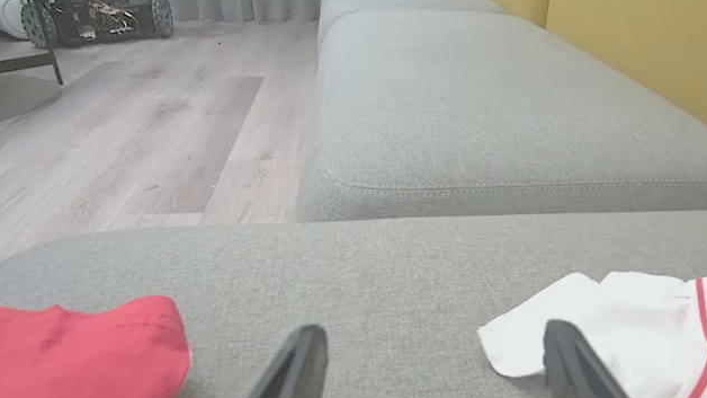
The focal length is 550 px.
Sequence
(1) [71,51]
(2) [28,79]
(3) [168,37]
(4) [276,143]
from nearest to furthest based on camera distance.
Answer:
1. (4) [276,143]
2. (2) [28,79]
3. (1) [71,51]
4. (3) [168,37]

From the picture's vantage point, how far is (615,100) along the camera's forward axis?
0.745 m

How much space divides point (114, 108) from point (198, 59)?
76.3cm

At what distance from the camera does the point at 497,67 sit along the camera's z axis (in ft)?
2.909

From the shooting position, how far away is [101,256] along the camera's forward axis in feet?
1.342

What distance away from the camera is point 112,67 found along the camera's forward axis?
2578 millimetres

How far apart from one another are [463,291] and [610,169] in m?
0.357

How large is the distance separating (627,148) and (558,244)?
0.306 m

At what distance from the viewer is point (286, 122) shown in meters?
1.865

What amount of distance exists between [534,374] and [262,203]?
44.02 inches

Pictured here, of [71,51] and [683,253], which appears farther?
[71,51]

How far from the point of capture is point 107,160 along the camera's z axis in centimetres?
159.1

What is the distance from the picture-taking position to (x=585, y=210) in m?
0.586

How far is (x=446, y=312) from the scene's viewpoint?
0.303 m

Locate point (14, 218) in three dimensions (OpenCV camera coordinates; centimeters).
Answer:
(-73.0, 4.7, 129.6)

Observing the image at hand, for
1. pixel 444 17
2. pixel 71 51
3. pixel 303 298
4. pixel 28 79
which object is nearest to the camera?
pixel 303 298

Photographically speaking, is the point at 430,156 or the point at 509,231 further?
the point at 430,156

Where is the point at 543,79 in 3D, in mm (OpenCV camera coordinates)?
(281, -177, 822)

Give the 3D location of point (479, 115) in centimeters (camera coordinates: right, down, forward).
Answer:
(15.5, -10.2, 68.8)

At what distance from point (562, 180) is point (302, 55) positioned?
232.3cm

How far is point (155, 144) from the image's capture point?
66.88 inches

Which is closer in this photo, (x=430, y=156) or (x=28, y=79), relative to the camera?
(x=430, y=156)

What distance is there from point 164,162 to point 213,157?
0.123 m
